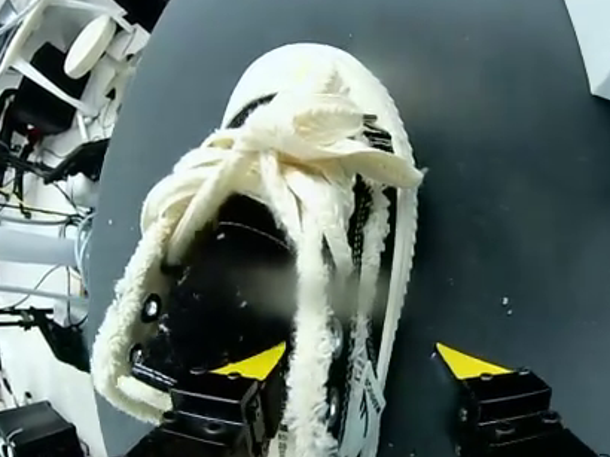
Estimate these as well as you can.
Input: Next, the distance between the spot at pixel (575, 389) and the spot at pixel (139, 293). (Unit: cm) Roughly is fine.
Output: 22 cm
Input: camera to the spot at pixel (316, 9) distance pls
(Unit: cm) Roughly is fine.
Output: 20 cm
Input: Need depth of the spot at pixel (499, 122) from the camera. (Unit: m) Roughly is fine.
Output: 0.15 m
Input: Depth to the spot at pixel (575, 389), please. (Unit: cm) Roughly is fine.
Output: 11 cm
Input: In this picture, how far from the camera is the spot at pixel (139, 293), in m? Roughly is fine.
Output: 0.09 m
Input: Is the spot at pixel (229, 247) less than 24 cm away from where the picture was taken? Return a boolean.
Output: True
